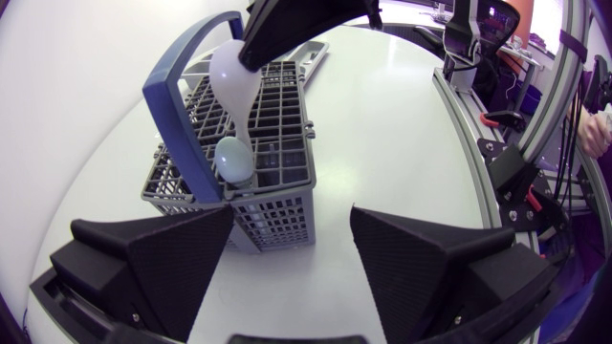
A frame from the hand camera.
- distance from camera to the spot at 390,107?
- The camera is 0.390 m from the spot at 390,107.
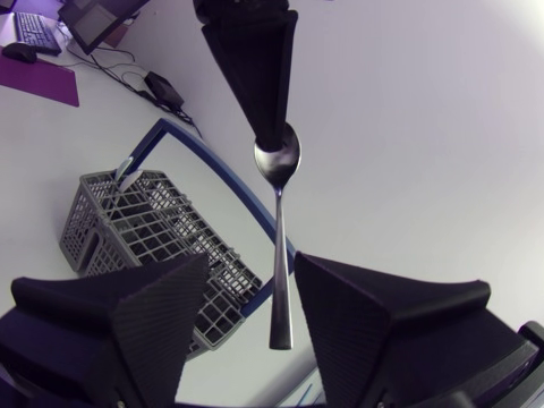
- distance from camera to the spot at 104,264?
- The camera is 0.220 m from the spot at 104,264.
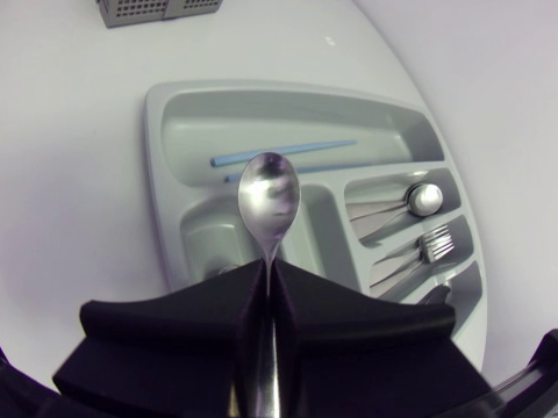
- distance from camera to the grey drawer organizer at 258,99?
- The camera is 0.198 m from the grey drawer organizer at 258,99.
